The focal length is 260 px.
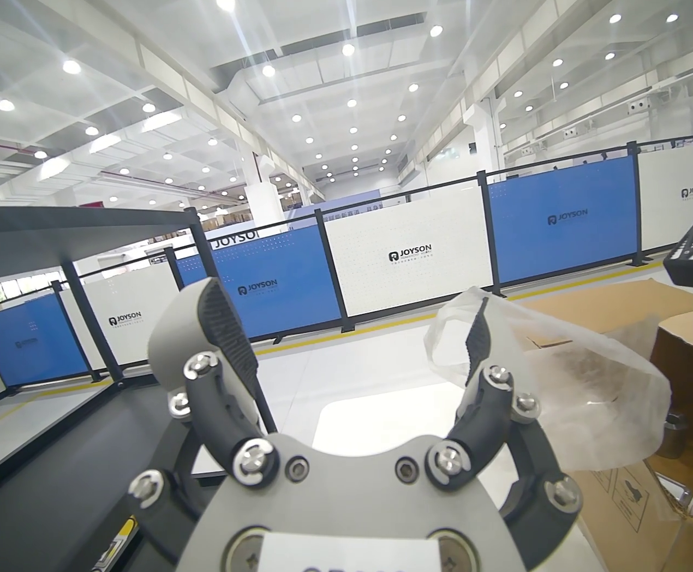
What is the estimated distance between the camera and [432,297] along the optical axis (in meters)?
2.498

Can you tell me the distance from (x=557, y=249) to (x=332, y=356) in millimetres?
2306

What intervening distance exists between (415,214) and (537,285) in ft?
4.609

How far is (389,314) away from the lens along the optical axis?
256.2cm

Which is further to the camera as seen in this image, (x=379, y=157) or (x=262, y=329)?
(x=379, y=157)

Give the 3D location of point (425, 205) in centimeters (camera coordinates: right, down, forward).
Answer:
(70.1, -71.6, 229.4)

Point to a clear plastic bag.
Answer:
[571,380]

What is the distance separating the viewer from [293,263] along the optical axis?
2.453 meters

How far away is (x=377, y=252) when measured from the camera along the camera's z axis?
240.5cm

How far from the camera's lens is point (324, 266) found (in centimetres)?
245.1

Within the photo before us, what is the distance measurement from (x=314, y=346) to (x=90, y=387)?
2437 millimetres

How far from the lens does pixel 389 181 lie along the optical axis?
8.568m

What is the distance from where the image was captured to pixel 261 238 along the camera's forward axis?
241.6cm

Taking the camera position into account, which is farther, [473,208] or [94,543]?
[473,208]

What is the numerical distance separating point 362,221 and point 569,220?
192.5 centimetres

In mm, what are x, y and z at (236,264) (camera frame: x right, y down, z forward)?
(-1038, -204, 2466)

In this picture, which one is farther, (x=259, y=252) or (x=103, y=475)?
(x=259, y=252)

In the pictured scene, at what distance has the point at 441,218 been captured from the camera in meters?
2.314
